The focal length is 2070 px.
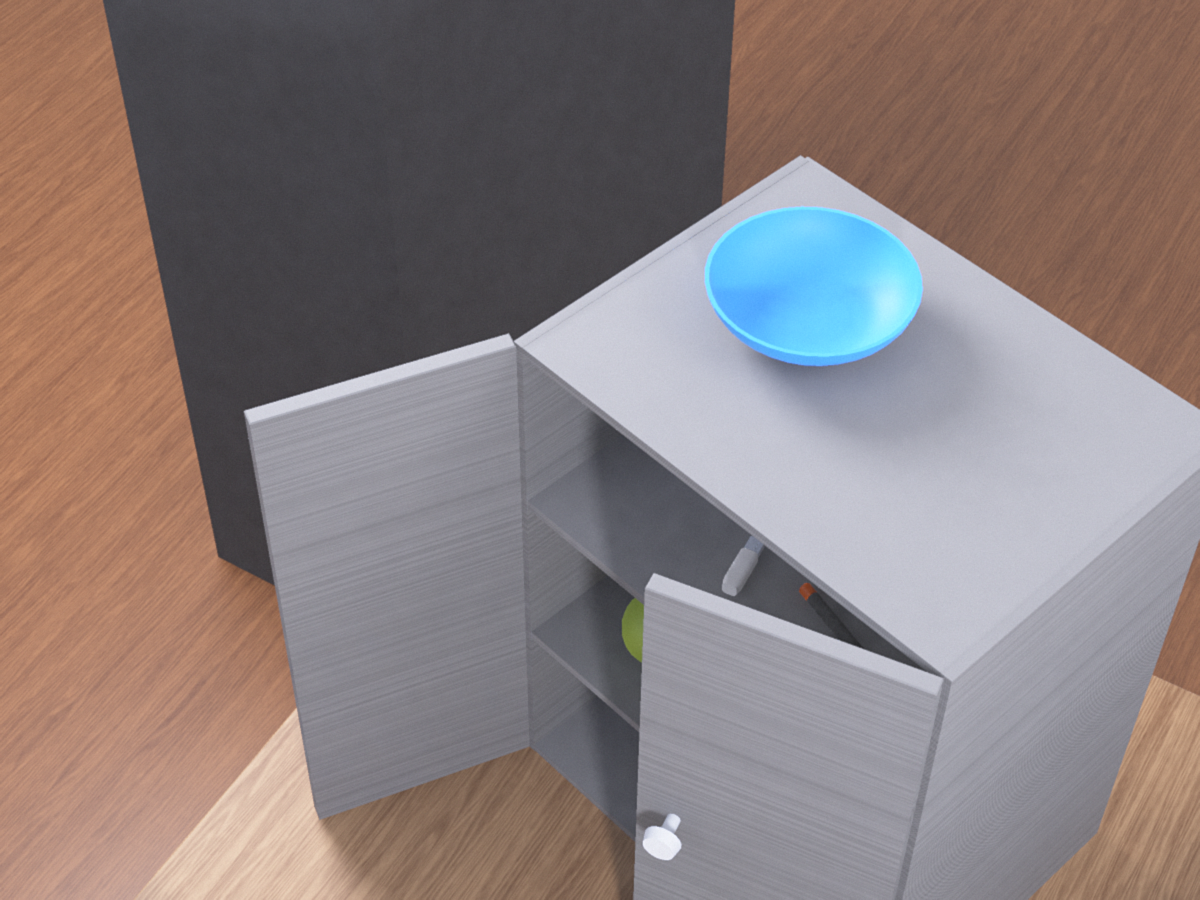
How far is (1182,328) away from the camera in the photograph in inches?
133.86

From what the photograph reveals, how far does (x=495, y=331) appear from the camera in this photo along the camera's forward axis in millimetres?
2663

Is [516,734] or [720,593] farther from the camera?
[516,734]

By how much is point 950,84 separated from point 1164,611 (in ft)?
8.059

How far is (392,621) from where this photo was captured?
1609 mm

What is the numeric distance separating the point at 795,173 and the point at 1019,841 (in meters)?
0.540

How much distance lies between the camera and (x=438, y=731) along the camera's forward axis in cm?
174.1

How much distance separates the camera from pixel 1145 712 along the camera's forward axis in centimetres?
184.6

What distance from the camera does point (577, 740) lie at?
5.944 ft

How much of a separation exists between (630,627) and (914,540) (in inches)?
14.27

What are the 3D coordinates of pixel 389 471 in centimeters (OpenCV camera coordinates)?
(-15.1, 1.5, 148.4)

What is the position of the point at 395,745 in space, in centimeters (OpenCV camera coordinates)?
(-17.1, 24.7, 173.0)

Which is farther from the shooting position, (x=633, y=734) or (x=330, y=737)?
(x=633, y=734)

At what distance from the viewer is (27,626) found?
2.976m

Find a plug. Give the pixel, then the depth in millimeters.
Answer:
(742, 567), 1505 millimeters

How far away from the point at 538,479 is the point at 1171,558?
463mm

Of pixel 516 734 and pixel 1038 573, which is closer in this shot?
pixel 1038 573

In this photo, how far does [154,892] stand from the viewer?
5.638 feet
